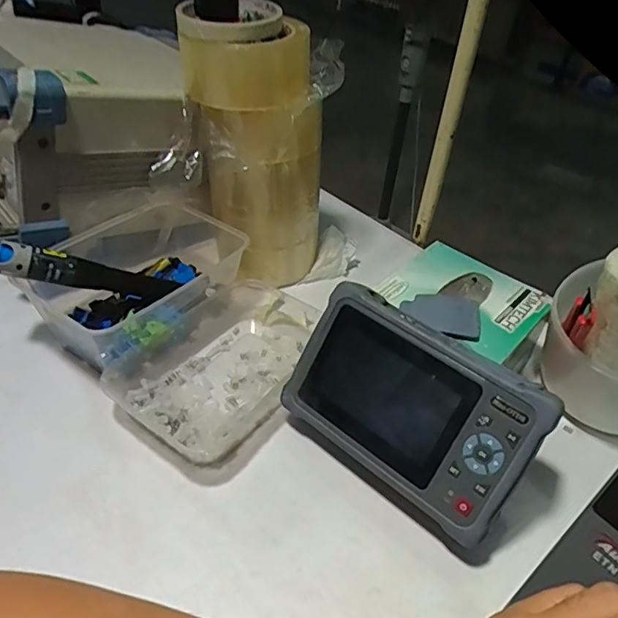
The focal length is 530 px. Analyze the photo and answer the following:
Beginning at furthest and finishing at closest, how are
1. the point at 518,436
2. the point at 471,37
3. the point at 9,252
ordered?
the point at 471,37
the point at 9,252
the point at 518,436

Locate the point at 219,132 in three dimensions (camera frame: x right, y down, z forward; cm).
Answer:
(-7.5, -14.8, 44.8)

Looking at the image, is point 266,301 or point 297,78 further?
point 266,301

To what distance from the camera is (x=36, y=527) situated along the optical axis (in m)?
0.349

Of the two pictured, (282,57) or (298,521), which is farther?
(282,57)

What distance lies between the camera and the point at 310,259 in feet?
1.809

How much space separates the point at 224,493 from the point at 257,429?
5.9cm

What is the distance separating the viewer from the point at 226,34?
41.2cm

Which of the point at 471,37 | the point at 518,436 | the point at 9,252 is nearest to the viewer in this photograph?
the point at 518,436

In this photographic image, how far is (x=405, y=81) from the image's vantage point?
1.531 meters

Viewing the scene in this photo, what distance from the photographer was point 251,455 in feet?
1.308

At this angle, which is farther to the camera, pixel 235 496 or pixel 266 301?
pixel 266 301

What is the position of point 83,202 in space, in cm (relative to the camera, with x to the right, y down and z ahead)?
(-20.3, -9.5, 48.3)

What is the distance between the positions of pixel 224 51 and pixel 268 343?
0.245 m

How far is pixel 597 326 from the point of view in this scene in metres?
0.379

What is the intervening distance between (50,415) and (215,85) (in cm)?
29.5

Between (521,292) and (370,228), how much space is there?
249 millimetres

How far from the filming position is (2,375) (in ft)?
1.476

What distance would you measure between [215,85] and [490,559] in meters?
0.415

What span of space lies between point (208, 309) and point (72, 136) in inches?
7.29

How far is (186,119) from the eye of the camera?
19.86 inches

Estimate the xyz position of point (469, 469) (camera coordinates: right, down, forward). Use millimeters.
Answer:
(100, 100, 328)

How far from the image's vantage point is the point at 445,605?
32.5 centimetres
